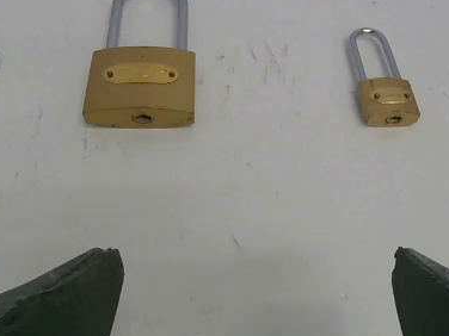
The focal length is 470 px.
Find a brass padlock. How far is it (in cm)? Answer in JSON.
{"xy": [140, 85], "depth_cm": 24.3}
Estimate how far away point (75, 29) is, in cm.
28.3
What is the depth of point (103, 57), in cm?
25.2
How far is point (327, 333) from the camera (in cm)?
20.1
